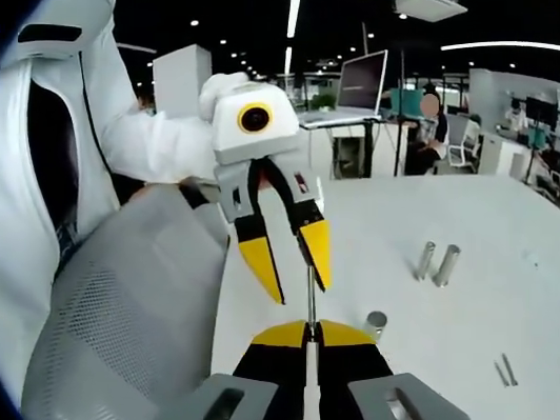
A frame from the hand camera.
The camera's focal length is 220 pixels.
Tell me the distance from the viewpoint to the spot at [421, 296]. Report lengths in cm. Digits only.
24.2
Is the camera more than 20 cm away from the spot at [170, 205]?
yep
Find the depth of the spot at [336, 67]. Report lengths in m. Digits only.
4.460
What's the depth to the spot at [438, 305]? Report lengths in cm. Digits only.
22.1
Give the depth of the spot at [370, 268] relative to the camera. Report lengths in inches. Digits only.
12.1
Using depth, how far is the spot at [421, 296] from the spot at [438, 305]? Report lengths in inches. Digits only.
1.1
